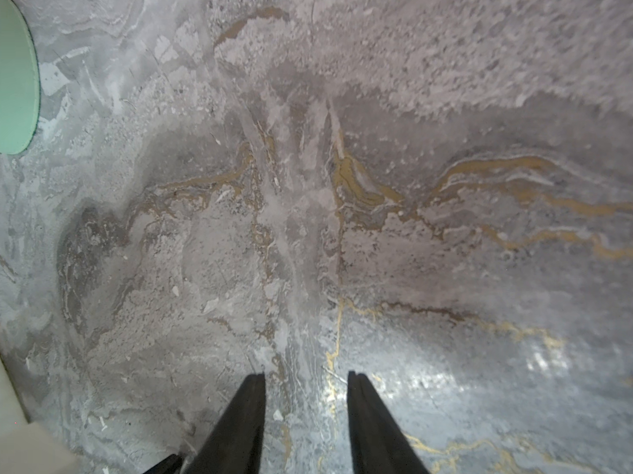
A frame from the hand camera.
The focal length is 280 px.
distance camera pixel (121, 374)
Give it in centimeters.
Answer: 20.5 cm.
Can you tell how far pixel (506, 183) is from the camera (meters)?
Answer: 0.094 m.
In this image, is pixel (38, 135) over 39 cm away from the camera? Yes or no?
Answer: No.
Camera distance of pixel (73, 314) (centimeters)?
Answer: 21.9 cm.
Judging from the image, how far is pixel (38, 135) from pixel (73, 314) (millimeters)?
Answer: 129 mm.
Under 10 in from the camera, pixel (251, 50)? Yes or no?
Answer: Yes.
